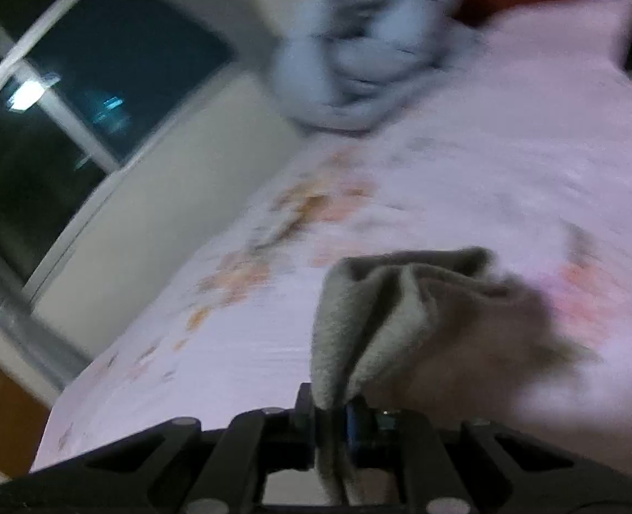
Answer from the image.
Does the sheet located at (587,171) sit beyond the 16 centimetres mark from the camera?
Yes.
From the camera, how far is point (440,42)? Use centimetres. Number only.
80.2
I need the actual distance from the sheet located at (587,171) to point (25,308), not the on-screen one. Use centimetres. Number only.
217.0
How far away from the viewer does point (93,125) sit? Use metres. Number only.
1.636
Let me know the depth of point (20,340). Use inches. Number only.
60.3
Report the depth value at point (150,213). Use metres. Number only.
1.727
